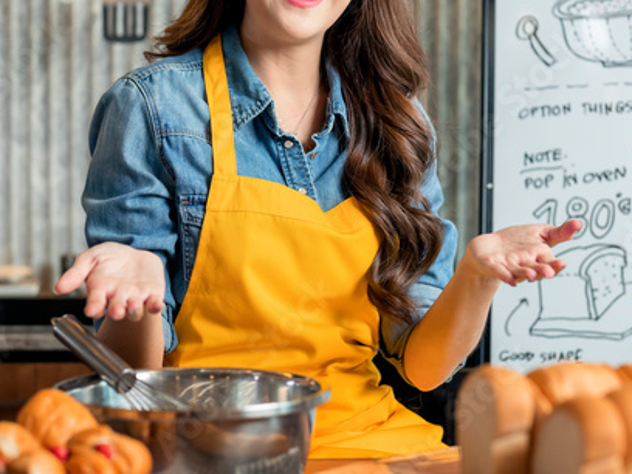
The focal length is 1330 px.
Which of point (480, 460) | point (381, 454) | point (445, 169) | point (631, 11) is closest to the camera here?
point (480, 460)

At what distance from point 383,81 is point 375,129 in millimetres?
87

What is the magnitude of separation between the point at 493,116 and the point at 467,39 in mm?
787

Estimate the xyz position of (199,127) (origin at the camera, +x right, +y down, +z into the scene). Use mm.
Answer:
(-166, -156, 1894)

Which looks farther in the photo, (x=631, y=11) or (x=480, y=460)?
(x=631, y=11)

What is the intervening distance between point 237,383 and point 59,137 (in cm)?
210

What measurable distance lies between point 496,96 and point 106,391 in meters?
1.42

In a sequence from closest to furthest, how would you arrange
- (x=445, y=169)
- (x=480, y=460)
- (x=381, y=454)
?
1. (x=480, y=460)
2. (x=381, y=454)
3. (x=445, y=169)

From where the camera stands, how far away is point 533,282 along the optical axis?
264 centimetres

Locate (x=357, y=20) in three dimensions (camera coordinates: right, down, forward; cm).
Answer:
(6, -33, 204)

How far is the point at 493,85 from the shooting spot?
103 inches

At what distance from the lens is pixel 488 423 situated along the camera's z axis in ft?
3.54

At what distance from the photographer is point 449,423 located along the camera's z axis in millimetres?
2411

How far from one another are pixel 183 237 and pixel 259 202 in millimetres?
118

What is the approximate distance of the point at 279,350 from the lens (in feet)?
6.06

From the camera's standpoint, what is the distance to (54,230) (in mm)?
3422

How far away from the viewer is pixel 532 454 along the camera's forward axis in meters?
1.06

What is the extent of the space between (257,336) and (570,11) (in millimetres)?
1135

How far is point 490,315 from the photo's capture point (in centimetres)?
263

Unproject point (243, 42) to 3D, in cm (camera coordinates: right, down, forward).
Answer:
(-11, -29, 199)

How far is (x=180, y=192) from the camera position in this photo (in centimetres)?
187

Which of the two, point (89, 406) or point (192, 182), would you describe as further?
point (192, 182)

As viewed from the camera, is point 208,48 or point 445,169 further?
point 445,169
